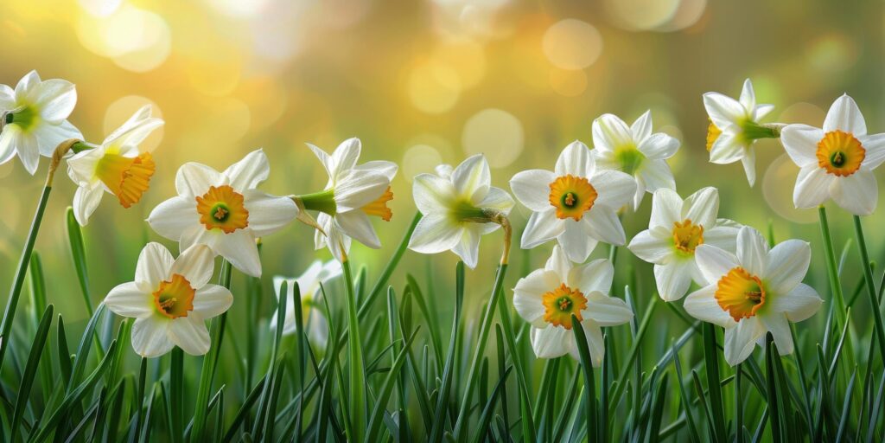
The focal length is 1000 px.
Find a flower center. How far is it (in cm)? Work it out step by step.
Position in the image: (126, 176)
Endpoints: (96, 170), (149, 180)
Apparent size = √((149 − 96)² + (180 − 170)²) = 54 px
Physical size ≈ 2.8 cm
Depth = focal length × physical size ÷ apparent size = 1000 × 2.8 ÷ 54 = 51.9 cm
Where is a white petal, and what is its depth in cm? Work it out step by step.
Position in the image: (436, 234)
Endpoints: (409, 243), (460, 226)
Apparent size = √((460 − 409)² + (243 − 226)²) = 54 px
Physical size ≈ 2.7 cm
Depth = focal length × physical size ÷ apparent size = 1000 × 2.7 ÷ 54 = 50.0 cm
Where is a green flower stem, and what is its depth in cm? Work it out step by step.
Position in the image: (832, 266)
Endpoints: (820, 206), (843, 324)
Apparent size = √((843 − 820)² + (324 − 206)²) = 120 px
Physical size ≈ 6.7 cm
Depth = focal length × physical size ÷ apparent size = 1000 × 6.7 ÷ 120 = 55.8 cm
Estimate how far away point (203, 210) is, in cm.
47.4
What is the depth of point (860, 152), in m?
0.516
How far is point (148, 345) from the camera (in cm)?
48.8
